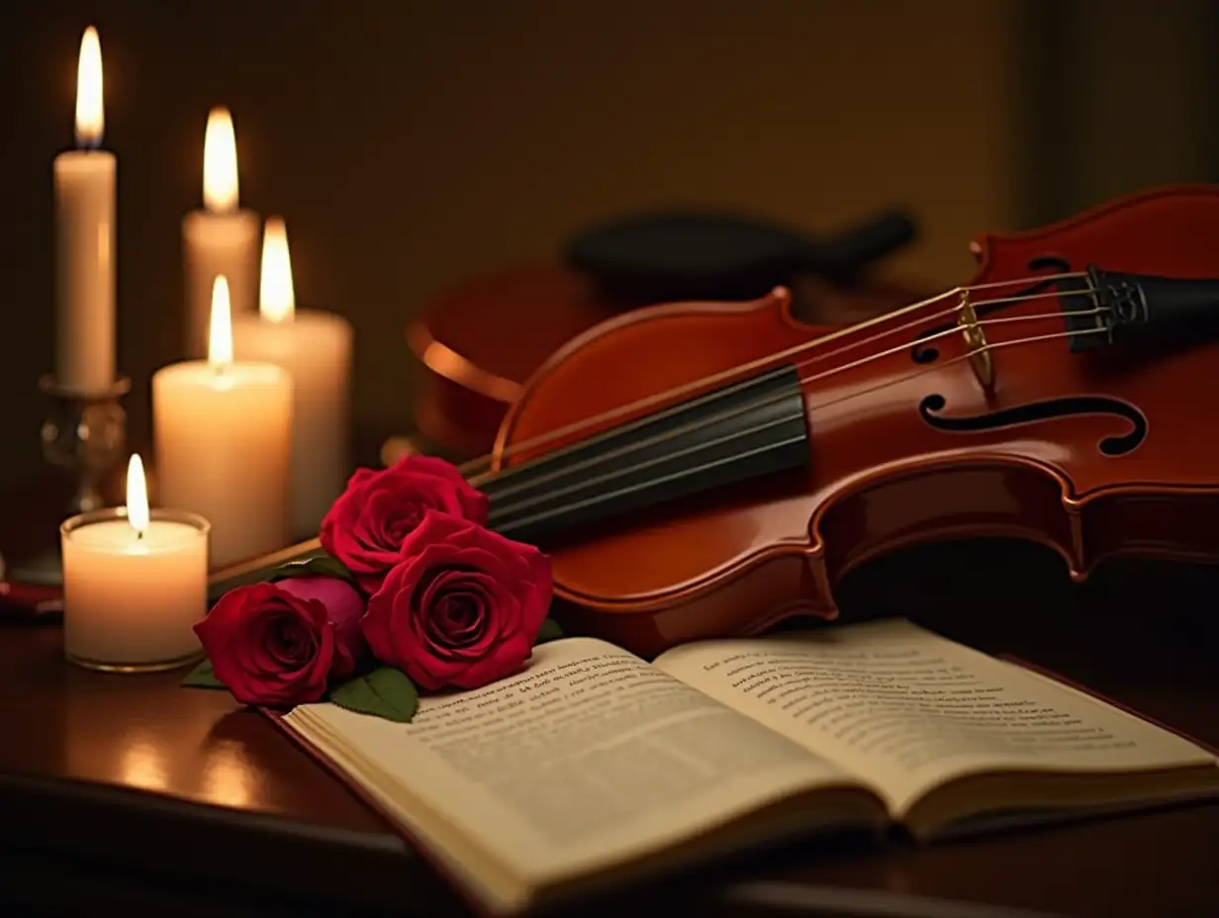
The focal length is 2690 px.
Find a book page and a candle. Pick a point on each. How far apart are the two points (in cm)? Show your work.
Book page: at (573, 760), depth ≈ 81.5 cm
Candle: at (85, 237), depth ≈ 99.6 cm
Gap in the image plane ≈ 25.2 cm
Depth gap = 99.6 − 81.5 = 18.1 cm
Straight-line distance = √(gap in the image plane² + depth gap²) = √(25.2² + 18.1²) = 31.0 cm
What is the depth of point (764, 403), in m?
0.938
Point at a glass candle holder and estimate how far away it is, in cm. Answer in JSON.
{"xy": [133, 589], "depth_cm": 91.6}
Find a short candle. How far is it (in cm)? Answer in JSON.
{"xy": [311, 381], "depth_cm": 106.7}
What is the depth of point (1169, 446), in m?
0.903
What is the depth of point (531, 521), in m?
0.935
